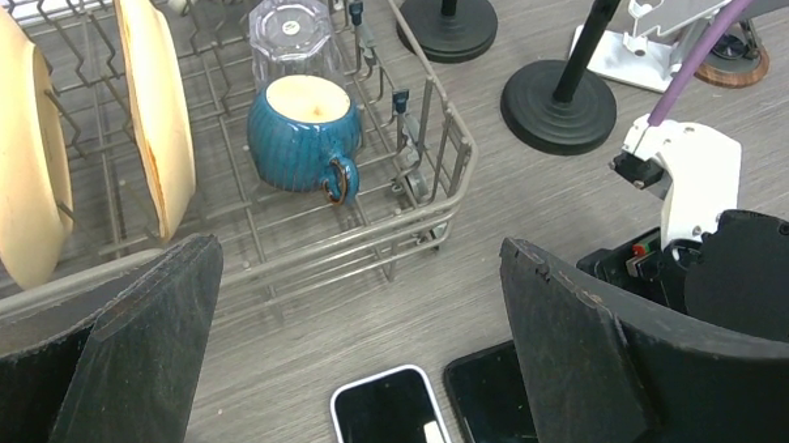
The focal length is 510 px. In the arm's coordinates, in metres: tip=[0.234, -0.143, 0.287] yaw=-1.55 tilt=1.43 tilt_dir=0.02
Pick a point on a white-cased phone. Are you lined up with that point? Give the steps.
White-cased phone: at (392, 429)
Going straight down, the gripper lands at: (372, 397)
Gap right in the picture ~ 0.014 m
Gap up in the picture ~ -0.021 m
Picture right, in the arm's axes = (cos(yaw), sin(yaw)) = (cos(-1.55), sin(-1.55)) = (0.021, -1.000)
Picture up, in the arm's axes = (-sin(yaw), cos(yaw)) = (1.000, 0.021)
Move = gap right * picture right + gap up * picture up = 0.014 * (0.021, -1.000) + (-0.021) * (1.000, 0.021) = (-0.021, -0.014) m
New position = tip + move = (0.234, -0.143) + (-0.021, -0.014) = (0.213, -0.157) m
Length of the move = sqrt((-0.021)**2 + (-0.014)**2) = 0.025 m
Lined up (within 0.02 m)? 0.025 >= 0.02, so no
